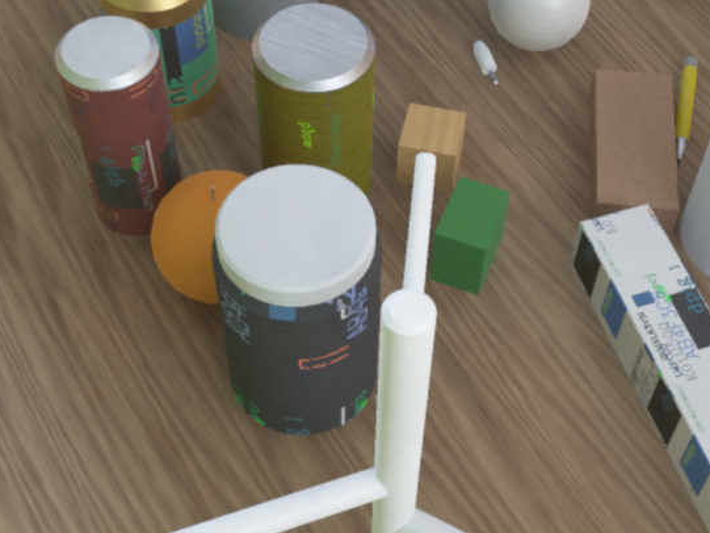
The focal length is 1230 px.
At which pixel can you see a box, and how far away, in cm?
[633, 145], 74.5 cm

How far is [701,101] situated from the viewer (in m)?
0.80

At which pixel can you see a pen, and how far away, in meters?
(685, 105), 0.783 meters

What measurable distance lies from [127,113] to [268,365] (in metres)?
0.15

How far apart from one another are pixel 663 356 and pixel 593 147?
0.544 ft

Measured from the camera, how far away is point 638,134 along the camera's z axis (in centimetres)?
75.0

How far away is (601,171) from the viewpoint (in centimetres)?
73.3

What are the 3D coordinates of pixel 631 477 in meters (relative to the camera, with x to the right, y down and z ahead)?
(0.147, 0.112, 0.644)

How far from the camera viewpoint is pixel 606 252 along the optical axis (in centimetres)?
67.8

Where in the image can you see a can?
[315, 91]

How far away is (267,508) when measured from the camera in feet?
1.31

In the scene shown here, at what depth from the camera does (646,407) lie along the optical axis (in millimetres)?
664

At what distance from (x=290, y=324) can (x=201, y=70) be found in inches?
10.10

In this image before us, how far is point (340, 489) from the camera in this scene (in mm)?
408

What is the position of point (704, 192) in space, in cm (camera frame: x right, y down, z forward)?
(19.8, -4.2, 68.7)

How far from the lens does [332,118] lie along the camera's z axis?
65.9 cm

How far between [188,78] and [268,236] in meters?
0.23
